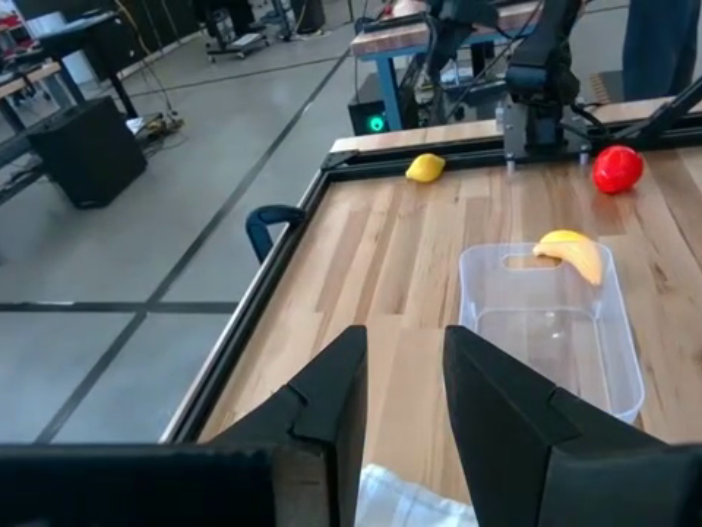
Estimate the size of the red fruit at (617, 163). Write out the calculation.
Real size ≈ 6.2 cm
Opposite edges: (617, 145), (617, 192)
Size in pixels = 192 - 145 = 47 px
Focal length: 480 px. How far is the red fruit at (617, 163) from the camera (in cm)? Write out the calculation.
Depth = focal length * real size / size in pixels = 480 * 6.2 / 47 = 63.3 cm
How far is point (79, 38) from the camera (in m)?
3.917
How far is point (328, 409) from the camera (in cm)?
6.7
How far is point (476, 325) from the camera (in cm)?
51.9
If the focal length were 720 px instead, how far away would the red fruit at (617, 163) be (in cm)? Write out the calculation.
Depth = focal length * real size / size in pixels = 720 * 6.2 / 47 = 95.0 cm
